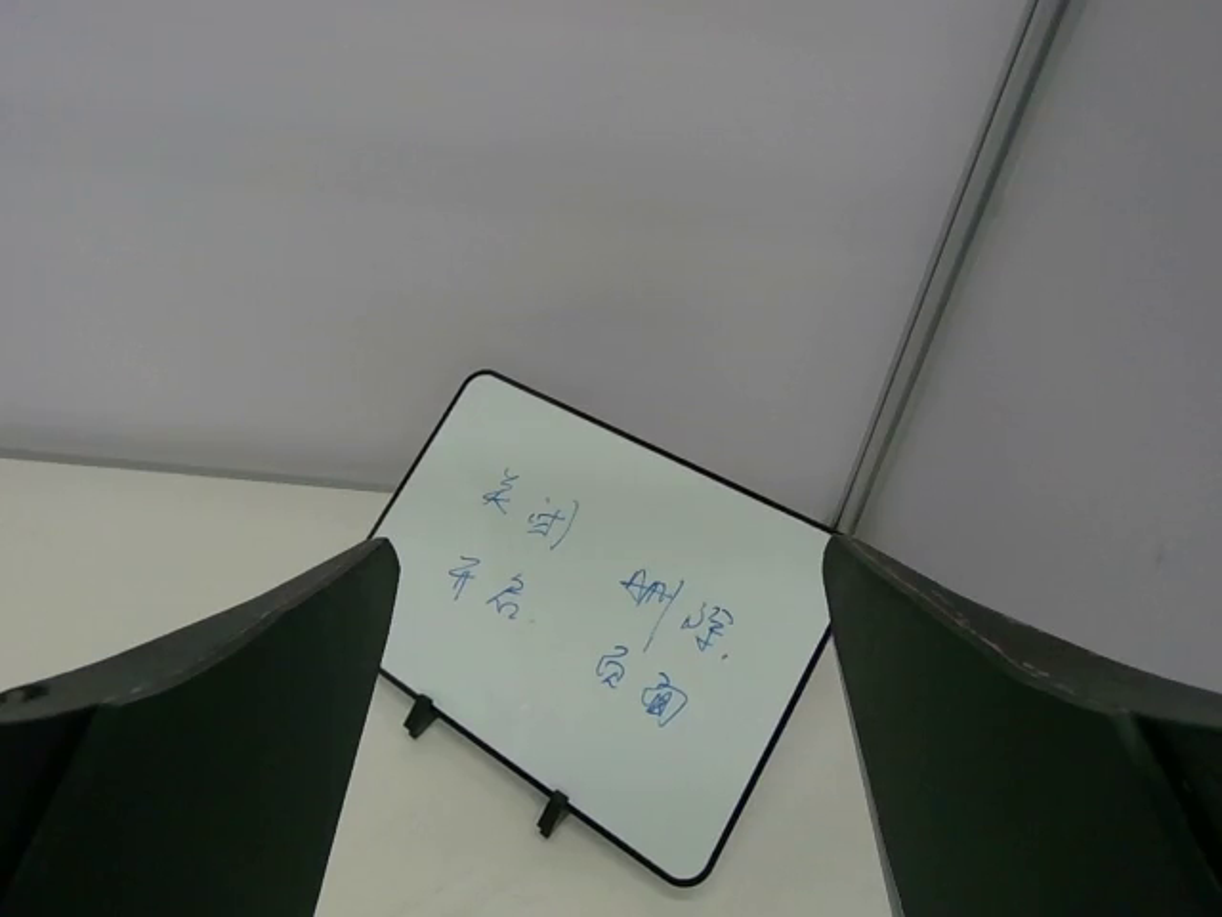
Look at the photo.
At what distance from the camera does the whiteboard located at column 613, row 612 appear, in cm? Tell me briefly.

Depth: 63.0 centimetres.

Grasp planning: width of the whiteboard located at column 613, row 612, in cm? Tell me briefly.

Around 29.1 centimetres, I'd say.

